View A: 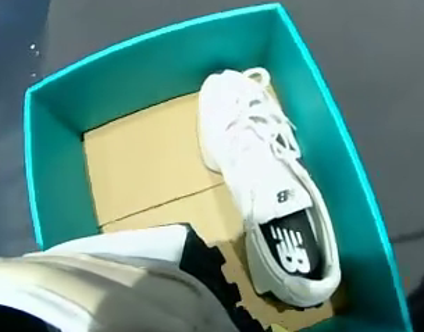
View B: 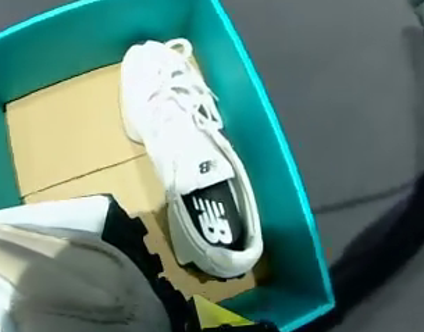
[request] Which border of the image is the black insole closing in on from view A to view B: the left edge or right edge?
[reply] left edge
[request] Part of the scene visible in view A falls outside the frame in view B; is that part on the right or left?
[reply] left
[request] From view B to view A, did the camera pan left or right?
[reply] left
